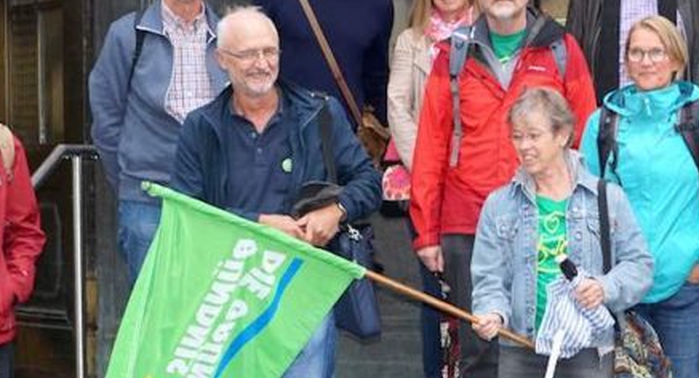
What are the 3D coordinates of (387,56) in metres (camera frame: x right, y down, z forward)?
(0.14, -0.50, 8.55)

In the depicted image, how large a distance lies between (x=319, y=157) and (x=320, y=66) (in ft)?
3.83

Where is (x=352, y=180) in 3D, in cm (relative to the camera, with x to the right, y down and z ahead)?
(1, -3, 722)

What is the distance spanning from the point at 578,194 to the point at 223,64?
1.18m

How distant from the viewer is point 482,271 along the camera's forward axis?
6.94 meters

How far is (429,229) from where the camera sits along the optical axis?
25.3 feet

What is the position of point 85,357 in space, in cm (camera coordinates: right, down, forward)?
(-102, 65, 879)

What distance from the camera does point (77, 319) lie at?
345 inches

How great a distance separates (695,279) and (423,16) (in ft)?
5.41

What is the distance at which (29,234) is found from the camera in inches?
294

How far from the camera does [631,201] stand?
7.26 metres

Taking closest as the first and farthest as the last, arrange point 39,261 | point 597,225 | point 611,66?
point 597,225 < point 611,66 < point 39,261

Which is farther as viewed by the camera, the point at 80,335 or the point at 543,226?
the point at 80,335

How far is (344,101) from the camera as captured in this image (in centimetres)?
831

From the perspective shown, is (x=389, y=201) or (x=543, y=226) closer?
(x=543, y=226)

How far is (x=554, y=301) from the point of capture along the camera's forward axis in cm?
683

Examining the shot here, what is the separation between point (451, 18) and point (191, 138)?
1526 mm

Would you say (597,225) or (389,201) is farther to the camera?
(389,201)

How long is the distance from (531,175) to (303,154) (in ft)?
2.39

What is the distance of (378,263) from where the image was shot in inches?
295

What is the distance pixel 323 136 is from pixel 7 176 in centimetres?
106

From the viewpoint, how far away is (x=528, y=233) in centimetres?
692

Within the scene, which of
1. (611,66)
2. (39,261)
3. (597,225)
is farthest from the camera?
(39,261)
